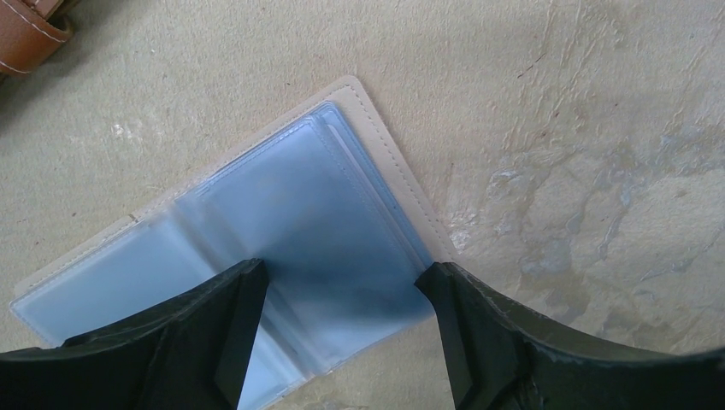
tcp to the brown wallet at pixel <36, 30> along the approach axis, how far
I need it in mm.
33 millimeters
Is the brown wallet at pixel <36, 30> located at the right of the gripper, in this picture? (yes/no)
no
